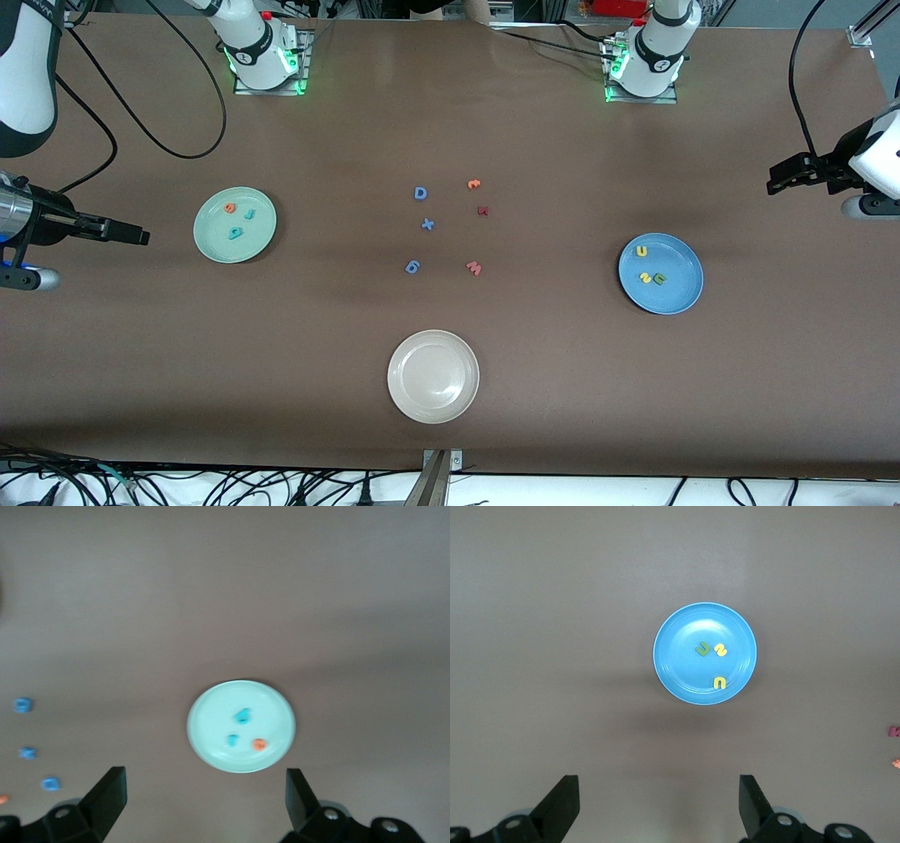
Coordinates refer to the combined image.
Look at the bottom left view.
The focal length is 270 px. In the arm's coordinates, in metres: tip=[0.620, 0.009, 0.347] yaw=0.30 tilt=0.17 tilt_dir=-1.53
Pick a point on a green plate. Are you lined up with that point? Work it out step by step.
Green plate: pixel (211, 730)
Where the gripper would land: (227, 655)
Offset right in the image ≈ -0.033 m
Offset up in the image ≈ -0.153 m
Image right, in the arm's axes = (cos(yaw), sin(yaw)) = (cos(0.30), sin(0.30)) = (0.955, 0.296)
Image up, in the arm's axes = (-sin(yaw), cos(yaw)) = (-0.296, 0.955)
Move = offset right × image right + offset up × image up = -0.033 × (0.955, 0.296) + (-0.153) × (-0.296, 0.955) = (0.014, -0.156) m
Target = tip + move = (0.620, 0.009) + (0.014, -0.156) = (0.634, -0.147) m
Distance to move = √(0.014² + (-0.156)²) = 0.157 m
Lined up (within 0.02 m)? 0.157 ≥ 0.02, so no
